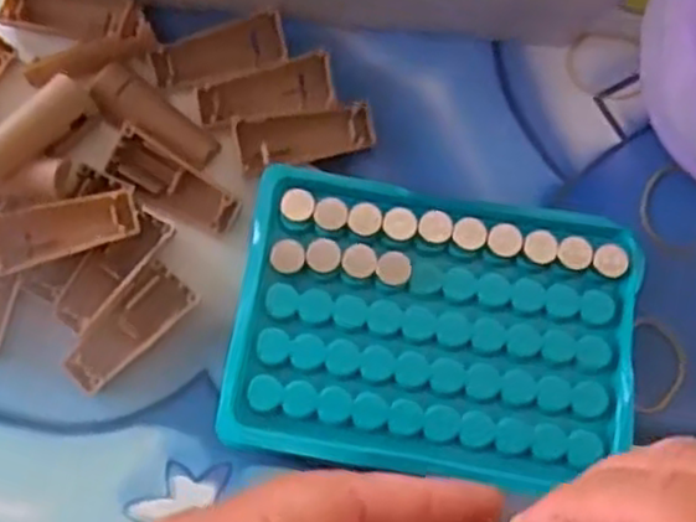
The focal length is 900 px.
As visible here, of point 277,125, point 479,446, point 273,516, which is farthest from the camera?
point 277,125

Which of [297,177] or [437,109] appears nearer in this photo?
[297,177]

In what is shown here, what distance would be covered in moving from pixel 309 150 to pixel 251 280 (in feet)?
0.192

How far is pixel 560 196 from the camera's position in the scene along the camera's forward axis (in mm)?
333

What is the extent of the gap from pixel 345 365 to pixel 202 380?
5.1 centimetres

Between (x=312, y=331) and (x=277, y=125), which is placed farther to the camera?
(x=277, y=125)

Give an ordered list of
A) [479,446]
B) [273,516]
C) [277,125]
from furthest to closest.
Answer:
[277,125] > [479,446] > [273,516]

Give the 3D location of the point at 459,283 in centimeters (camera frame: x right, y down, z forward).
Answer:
(3.8, 0.8, 30.5)

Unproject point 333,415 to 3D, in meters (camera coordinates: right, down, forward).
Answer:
(-0.005, 0.051, 0.291)

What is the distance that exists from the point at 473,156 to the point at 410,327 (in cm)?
7.5

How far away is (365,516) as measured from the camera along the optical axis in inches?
8.38

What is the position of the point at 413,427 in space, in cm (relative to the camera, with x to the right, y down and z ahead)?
(2.1, 5.4, 29.1)

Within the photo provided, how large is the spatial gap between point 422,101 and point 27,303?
0.161 metres

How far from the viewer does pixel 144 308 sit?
0.997 feet

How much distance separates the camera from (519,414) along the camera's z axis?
0.963 ft

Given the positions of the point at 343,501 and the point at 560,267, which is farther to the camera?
the point at 560,267

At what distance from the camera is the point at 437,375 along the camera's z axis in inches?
11.65

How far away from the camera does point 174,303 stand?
306mm

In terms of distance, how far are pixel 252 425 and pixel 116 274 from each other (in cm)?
7.2

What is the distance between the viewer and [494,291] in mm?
304

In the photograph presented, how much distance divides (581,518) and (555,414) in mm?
100

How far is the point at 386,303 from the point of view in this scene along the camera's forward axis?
0.302 metres

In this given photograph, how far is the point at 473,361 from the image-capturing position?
29.8 centimetres
